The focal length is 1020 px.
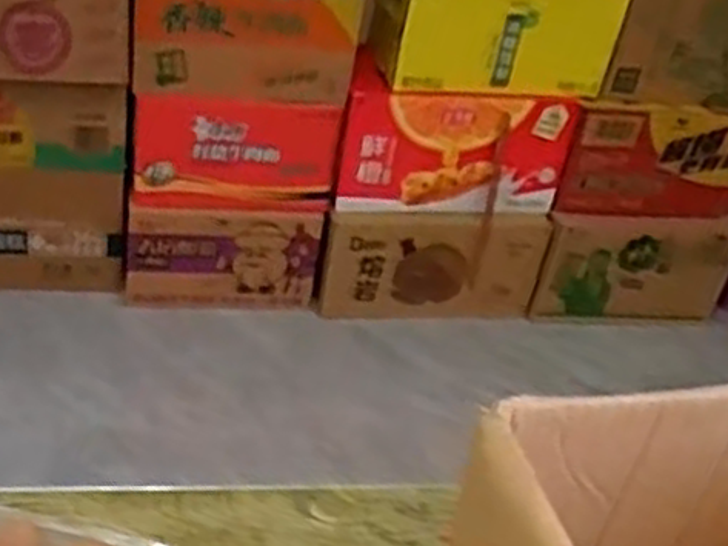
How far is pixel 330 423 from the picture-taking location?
1925 millimetres

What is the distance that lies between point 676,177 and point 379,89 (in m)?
0.565

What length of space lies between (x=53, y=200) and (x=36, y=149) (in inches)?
3.85

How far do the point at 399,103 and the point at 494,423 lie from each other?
1.446 metres

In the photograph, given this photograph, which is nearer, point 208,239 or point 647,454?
point 647,454

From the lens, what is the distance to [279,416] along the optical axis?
73.75 inches

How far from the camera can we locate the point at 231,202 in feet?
6.065

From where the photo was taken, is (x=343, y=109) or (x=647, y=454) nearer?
(x=647, y=454)

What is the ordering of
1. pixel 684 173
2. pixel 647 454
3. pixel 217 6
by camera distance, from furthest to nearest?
pixel 684 173 → pixel 217 6 → pixel 647 454

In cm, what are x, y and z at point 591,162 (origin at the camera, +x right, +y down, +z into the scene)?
(38.2, -18.5, 194.0)

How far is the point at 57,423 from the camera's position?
1.527 meters

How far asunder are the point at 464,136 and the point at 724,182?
0.490 m

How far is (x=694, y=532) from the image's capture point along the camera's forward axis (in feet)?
1.769

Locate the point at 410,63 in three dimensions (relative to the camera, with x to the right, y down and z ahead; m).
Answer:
(0.061, -0.345, 1.823)

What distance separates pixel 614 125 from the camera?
1.923 metres

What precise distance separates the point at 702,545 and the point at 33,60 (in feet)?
4.652

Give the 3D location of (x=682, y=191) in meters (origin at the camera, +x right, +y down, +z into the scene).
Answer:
(0.548, -0.133, 1.989)

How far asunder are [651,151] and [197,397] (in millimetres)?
907

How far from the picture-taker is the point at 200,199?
1836 millimetres

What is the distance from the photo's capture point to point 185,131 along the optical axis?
5.863 feet

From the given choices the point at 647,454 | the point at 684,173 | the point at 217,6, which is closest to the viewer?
the point at 647,454

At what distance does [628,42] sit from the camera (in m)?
1.915
